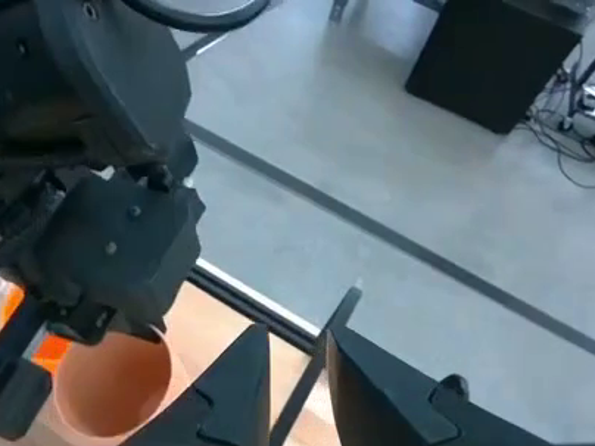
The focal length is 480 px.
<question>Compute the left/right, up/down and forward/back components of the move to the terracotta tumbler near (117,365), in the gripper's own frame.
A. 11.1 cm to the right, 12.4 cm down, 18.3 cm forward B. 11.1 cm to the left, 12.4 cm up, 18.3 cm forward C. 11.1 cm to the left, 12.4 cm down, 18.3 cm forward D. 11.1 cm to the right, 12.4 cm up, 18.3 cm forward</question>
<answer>C</answer>
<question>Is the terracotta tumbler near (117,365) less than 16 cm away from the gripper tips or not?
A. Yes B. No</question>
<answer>B</answer>
